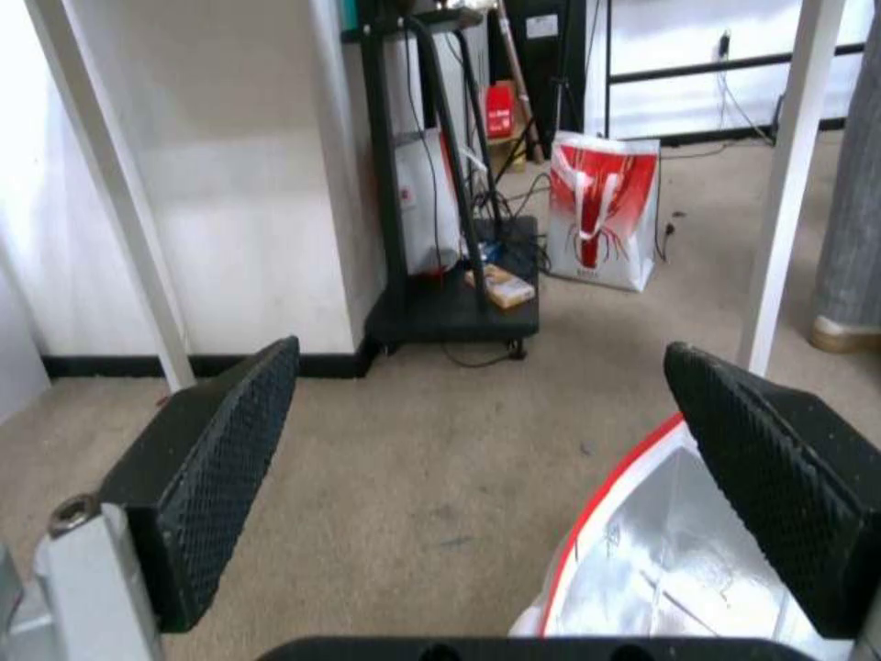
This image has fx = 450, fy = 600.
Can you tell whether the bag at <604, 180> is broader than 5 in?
Yes.

